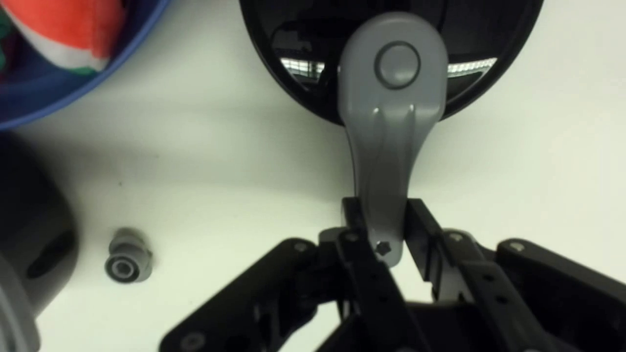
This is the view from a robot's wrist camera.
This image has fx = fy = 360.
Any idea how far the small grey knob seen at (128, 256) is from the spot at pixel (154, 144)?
Estimated: 61 mm.
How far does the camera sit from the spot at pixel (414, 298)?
Around 227 mm.
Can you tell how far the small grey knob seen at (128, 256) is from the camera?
I'd estimate 190 mm.
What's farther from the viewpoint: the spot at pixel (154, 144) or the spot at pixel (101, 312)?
That's the spot at pixel (101, 312).
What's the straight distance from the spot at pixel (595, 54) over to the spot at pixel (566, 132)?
Roughly 40 mm in a straight line.
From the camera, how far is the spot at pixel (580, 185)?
203 mm, roughly.
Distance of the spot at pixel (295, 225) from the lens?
205 mm, roughly.
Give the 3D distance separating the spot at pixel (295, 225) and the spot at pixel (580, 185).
roughly 163 mm
